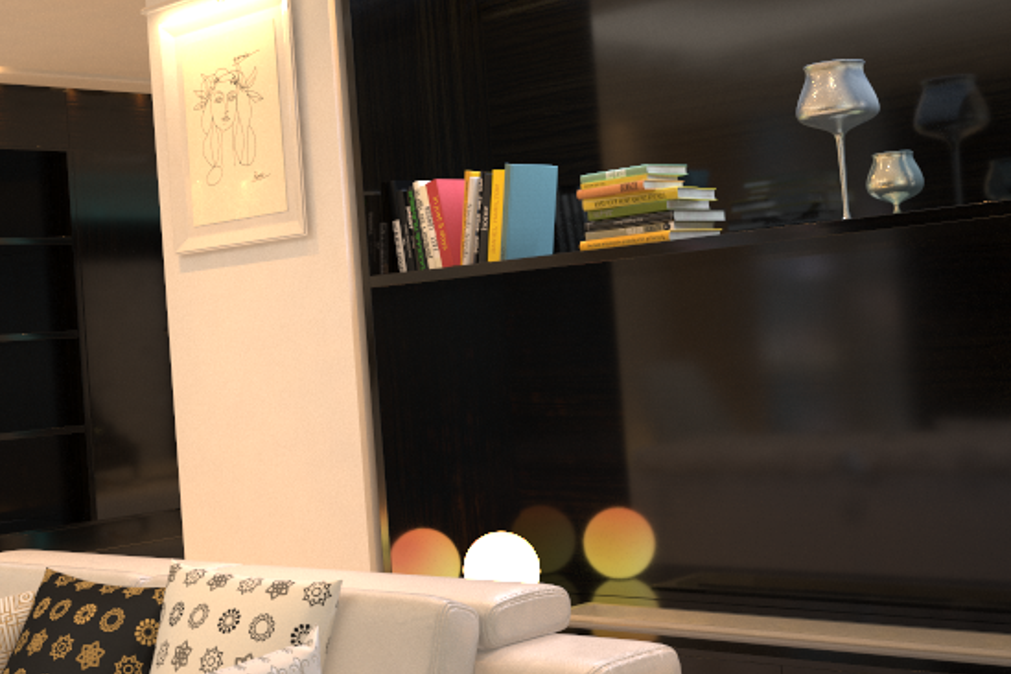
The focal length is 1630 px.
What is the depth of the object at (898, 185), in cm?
370.2
